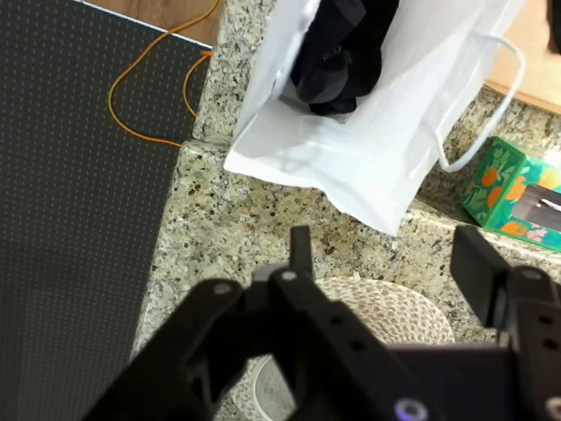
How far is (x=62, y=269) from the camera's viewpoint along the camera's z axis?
5.647 ft

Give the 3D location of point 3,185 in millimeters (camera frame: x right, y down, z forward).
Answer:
(-964, -89, 1562)

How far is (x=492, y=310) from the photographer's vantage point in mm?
131

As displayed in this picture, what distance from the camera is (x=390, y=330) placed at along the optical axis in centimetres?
66.0

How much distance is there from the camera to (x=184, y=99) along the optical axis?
1454 mm

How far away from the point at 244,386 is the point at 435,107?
544mm

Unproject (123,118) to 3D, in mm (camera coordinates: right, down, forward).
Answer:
(-524, -309, 1473)

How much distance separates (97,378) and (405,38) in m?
2.02

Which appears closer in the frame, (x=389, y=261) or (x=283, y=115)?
(x=283, y=115)

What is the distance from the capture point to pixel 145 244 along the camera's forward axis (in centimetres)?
168.6

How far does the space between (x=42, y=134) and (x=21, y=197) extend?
26.0 centimetres

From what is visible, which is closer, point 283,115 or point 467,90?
point 467,90

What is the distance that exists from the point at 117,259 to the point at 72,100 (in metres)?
0.61

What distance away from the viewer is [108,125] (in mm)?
1481

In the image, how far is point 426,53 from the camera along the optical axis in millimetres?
394

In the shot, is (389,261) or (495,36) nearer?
(495,36)

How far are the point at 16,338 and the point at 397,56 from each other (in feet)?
6.50

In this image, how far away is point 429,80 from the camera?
357mm

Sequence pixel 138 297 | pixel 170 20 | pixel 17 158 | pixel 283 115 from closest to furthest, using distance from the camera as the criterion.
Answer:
pixel 283 115 → pixel 170 20 → pixel 17 158 → pixel 138 297

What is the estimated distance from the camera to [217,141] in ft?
2.11

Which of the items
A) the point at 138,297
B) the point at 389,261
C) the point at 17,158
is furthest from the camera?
the point at 138,297

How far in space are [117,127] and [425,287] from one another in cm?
121.4

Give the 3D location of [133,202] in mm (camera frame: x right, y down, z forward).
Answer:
(-536, -31, 1608)
